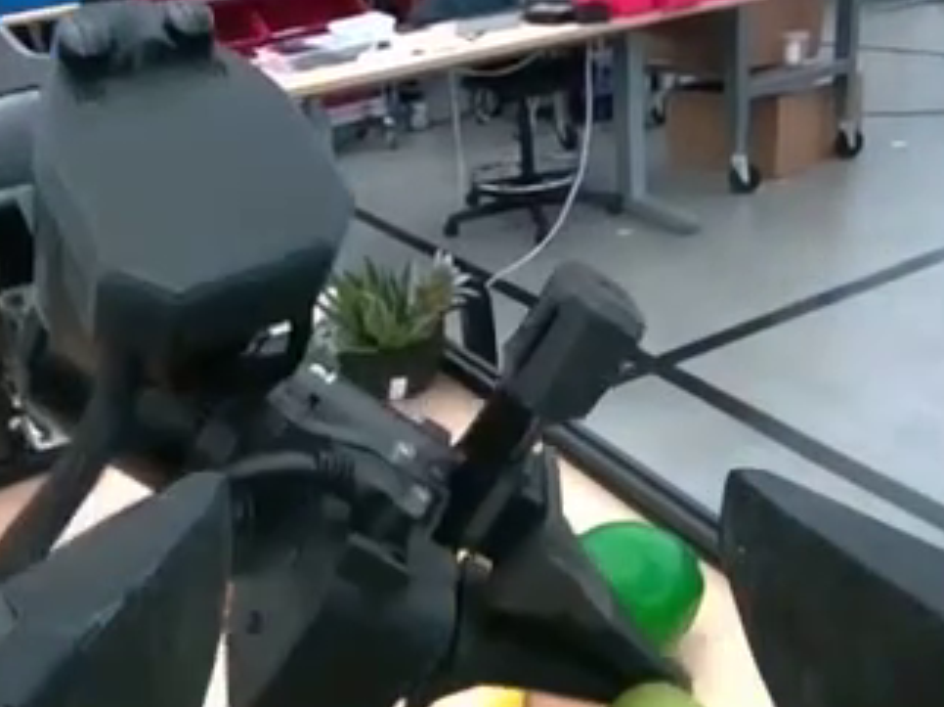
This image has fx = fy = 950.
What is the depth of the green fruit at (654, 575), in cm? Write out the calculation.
Actual span ≈ 5.8 cm
Endpoints: (619, 524), (688, 626)
Apparent span = √((688 − 619)² + (626 − 524)²) = 123 px
Distance = focal length × actual span / apparent span = 950 × 5.8 / 123 = 44.8 cm
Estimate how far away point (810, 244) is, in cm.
300.5
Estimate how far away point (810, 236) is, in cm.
307.7
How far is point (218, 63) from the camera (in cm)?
21.1
